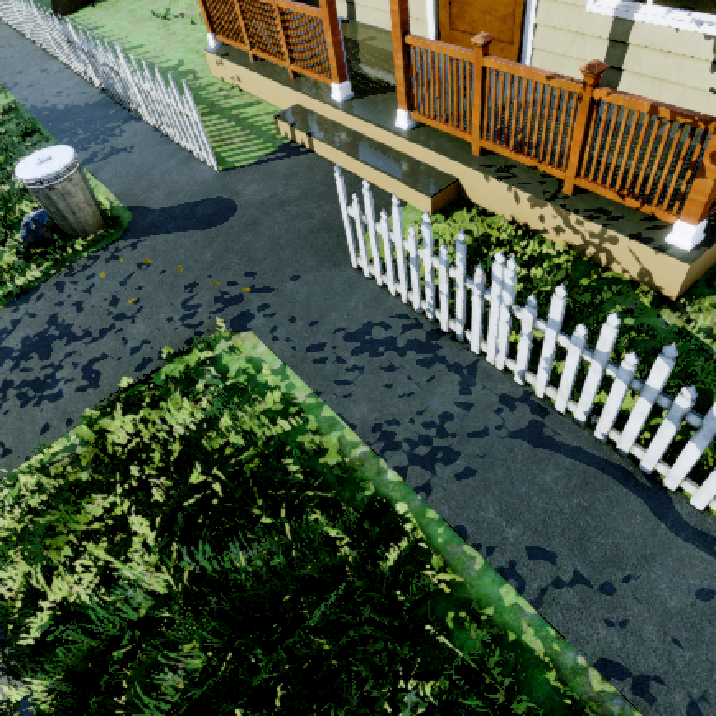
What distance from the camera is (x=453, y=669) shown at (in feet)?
9.32

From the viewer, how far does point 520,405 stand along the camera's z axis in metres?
4.01

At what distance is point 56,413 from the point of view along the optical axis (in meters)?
4.73

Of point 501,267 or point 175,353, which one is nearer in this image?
point 501,267

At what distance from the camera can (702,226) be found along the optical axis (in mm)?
4048

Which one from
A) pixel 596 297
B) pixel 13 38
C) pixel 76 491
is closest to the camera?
pixel 76 491

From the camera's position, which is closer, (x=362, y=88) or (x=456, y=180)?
(x=456, y=180)

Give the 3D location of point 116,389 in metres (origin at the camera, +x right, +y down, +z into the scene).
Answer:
(-2.21, 0.29, 4.78)

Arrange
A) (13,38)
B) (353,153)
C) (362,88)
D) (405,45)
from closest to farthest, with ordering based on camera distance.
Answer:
1. (405,45)
2. (353,153)
3. (362,88)
4. (13,38)

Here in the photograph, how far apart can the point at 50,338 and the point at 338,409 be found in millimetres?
3275

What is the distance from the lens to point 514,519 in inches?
136

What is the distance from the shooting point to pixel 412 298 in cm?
476

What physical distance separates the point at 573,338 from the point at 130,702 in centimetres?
350

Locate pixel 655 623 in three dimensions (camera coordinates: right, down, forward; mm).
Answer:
(1686, 1501, 2976)

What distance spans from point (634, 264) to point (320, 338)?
274cm

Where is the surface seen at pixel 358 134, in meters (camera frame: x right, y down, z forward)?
(0.00, -2.72, 6.46)

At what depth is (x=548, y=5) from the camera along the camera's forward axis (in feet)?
19.2

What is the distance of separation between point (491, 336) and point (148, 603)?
3087 mm

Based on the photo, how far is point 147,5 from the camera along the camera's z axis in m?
12.0

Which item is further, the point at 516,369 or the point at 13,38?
the point at 13,38

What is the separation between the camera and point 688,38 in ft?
16.4

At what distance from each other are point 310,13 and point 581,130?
3738 millimetres

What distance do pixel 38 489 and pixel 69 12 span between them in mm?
13223
